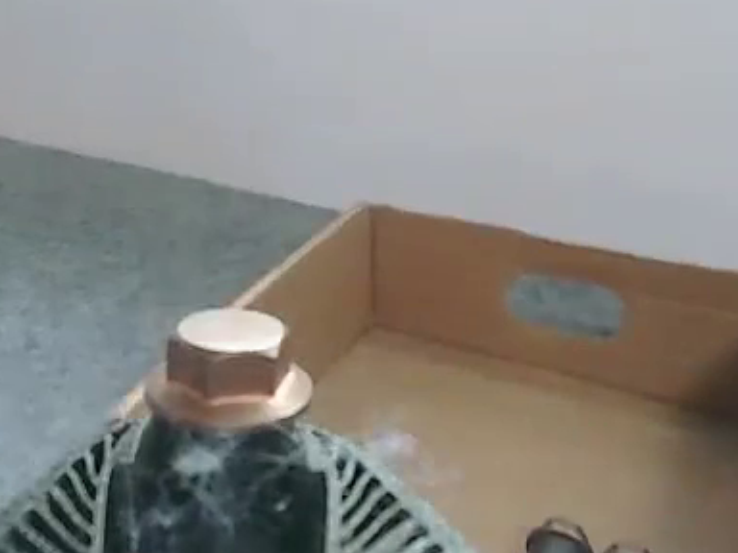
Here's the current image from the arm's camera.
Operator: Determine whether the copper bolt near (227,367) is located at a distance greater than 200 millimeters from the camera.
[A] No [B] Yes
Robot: A
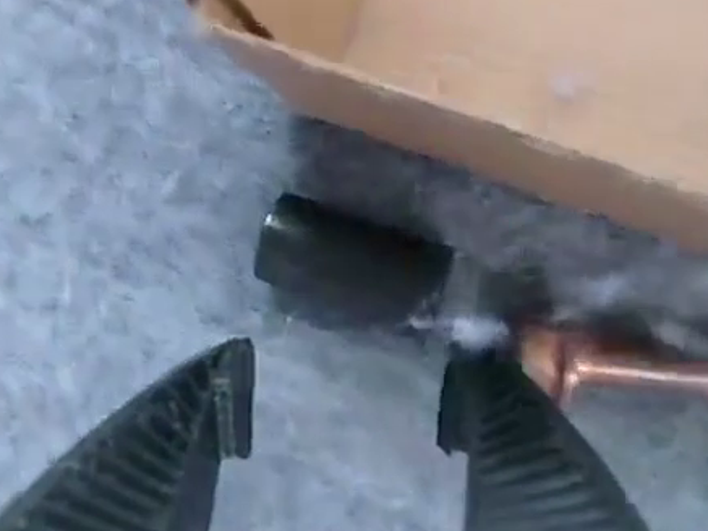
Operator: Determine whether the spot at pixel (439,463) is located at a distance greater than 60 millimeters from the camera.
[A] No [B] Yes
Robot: B
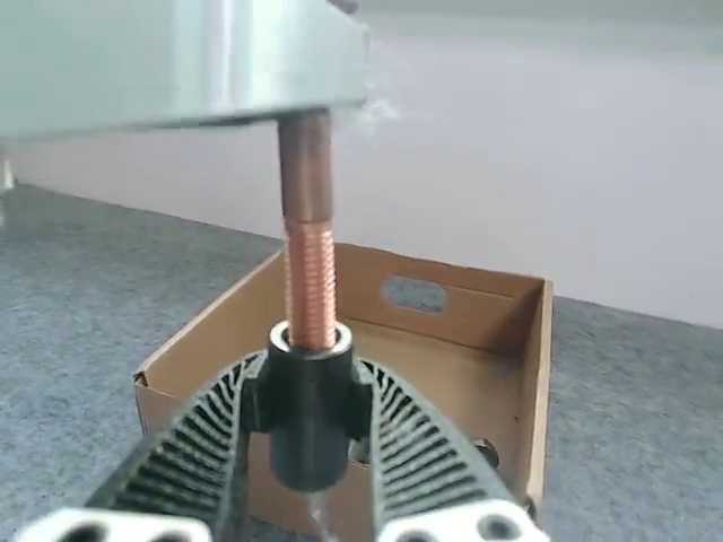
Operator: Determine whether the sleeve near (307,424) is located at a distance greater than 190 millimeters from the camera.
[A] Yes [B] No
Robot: B
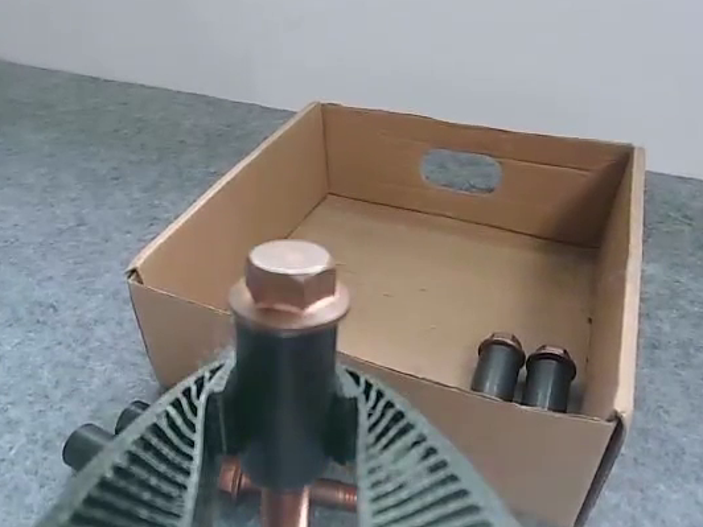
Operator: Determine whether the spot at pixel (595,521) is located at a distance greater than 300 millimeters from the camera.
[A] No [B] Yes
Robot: A
